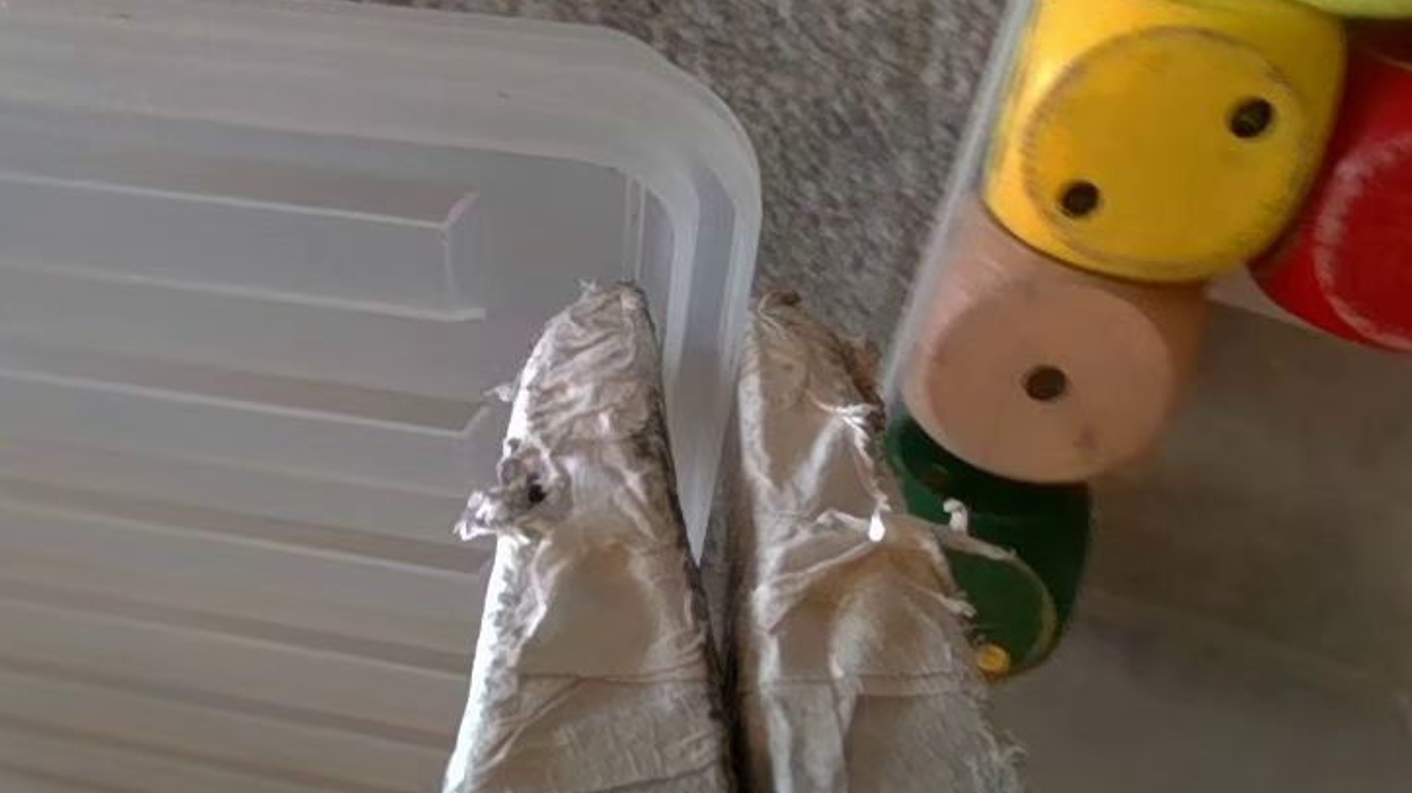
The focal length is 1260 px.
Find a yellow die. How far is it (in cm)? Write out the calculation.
Location: (1175, 82)
Opposite edges: (1017, 71), (1317, 163)
Apparent size = sqrt((1317 - 1017)^2 + (163 - 71)^2) = 314 px
Actual size ≈ 5.5 cm
Depth = focal length * actual size / apparent size = 1260 * 5.5 / 314 = 22.1 cm
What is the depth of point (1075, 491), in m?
0.274
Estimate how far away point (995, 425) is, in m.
0.260
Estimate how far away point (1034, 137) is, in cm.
23.1
